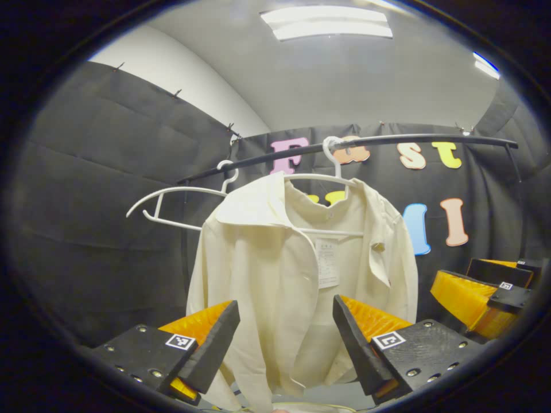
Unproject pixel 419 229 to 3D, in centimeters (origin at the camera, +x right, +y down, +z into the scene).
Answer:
(70.9, 12.6, 69.8)

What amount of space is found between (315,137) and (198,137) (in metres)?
0.883

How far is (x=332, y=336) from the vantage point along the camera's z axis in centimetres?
27.3

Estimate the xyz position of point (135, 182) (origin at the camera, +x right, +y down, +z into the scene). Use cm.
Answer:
(-76.0, -15.1, 77.7)

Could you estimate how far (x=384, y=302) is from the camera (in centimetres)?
22.9

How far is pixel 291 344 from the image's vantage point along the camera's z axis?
21.4cm

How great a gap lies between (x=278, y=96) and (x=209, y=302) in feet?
8.617

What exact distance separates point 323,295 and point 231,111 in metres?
2.160

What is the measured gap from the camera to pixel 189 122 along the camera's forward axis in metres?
1.142

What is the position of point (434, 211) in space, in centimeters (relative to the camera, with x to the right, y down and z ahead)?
(81.3, 2.9, 67.8)

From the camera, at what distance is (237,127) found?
5.715 ft

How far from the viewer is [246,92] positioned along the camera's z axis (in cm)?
203.1

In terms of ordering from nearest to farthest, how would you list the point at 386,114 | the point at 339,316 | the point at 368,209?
the point at 339,316, the point at 368,209, the point at 386,114

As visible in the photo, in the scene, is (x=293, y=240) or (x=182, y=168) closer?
(x=293, y=240)

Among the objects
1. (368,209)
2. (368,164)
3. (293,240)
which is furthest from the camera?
(368,164)

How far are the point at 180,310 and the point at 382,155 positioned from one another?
1678mm

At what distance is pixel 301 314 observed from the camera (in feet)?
0.711

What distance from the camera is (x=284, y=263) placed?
9.56 inches

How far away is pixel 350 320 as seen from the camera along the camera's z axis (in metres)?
0.097

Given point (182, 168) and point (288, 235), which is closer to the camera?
point (288, 235)

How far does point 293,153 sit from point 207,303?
38.5 cm

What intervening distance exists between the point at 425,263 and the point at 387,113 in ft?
8.150

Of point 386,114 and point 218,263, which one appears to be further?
point 386,114
